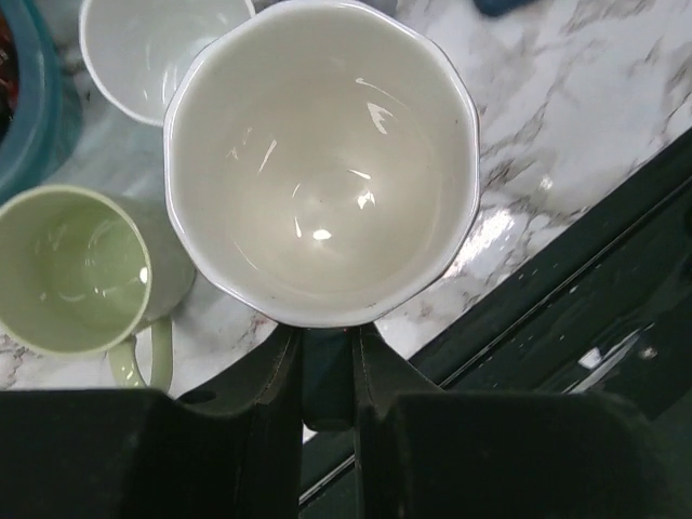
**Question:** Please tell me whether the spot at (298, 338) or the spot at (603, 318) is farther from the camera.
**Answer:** The spot at (603, 318) is deeper.

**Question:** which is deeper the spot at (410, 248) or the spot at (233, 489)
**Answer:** My answer is the spot at (410, 248).

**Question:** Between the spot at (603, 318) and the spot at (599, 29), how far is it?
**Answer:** Estimated: 8.3 inches.

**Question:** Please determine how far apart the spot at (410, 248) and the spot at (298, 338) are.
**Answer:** I'd say 1.6 inches.

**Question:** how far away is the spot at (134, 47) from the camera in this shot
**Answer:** Around 9.4 inches.

